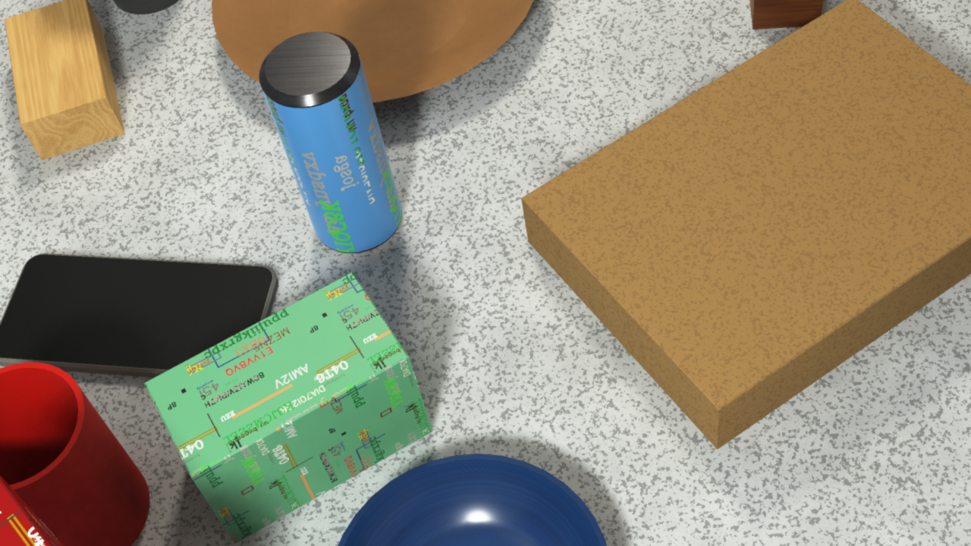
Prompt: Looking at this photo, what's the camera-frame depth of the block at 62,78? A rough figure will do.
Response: The block at 62,78 is at a depth of 85 cm.

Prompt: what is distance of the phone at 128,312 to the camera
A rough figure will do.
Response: The camera is separated from the phone at 128,312 by 77 cm.

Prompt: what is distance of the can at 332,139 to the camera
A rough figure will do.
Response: The distance between the lens and the can at 332,139 is 70 cm.

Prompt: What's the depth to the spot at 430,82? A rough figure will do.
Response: The distance between the lens and the spot at 430,82 is 83 cm.

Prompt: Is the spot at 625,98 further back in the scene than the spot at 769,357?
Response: Yes.

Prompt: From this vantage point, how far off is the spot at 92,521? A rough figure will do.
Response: Along the camera's viewing axis, the spot at 92,521 is 66 cm out.

